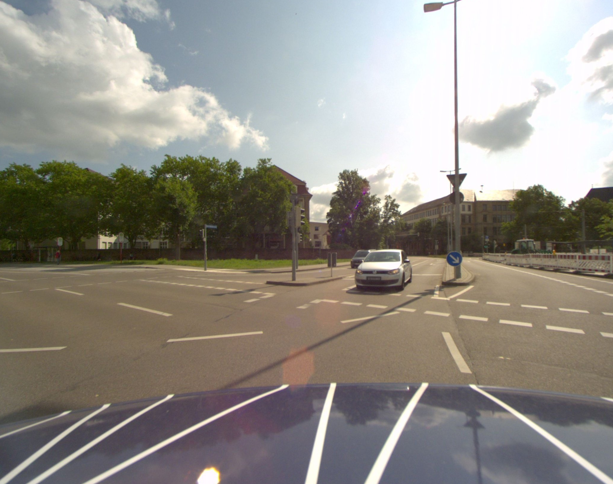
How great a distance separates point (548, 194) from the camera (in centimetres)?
7011

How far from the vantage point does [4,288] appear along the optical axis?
13.8 meters

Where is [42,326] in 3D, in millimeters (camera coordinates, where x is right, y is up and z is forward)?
(-5870, -1901, 6731)

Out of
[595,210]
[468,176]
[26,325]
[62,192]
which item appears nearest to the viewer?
[26,325]

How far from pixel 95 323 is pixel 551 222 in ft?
322

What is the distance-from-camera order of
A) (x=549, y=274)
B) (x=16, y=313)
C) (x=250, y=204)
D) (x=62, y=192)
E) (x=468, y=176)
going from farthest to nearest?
(x=62, y=192) → (x=250, y=204) → (x=549, y=274) → (x=468, y=176) → (x=16, y=313)

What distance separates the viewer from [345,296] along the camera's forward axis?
863 cm

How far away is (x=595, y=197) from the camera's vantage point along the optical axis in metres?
67.7

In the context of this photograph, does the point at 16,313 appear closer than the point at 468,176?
Yes

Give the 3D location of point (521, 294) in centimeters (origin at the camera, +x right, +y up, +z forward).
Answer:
(703, -170, 811)

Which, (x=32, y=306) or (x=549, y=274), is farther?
(x=549, y=274)

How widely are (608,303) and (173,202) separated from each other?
1371 inches

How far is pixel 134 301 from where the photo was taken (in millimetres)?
9376

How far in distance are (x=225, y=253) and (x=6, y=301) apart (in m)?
42.2

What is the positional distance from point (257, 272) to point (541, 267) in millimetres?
22410

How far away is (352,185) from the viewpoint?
217ft

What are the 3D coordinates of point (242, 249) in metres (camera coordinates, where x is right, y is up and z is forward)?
(-11.59, -1.41, 52.27)

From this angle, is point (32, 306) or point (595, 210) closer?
point (32, 306)

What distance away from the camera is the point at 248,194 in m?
54.8

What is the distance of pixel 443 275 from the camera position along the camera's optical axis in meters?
14.9

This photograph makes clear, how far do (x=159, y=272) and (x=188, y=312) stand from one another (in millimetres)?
14973

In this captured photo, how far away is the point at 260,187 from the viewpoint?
160ft

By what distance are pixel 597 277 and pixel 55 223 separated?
222ft
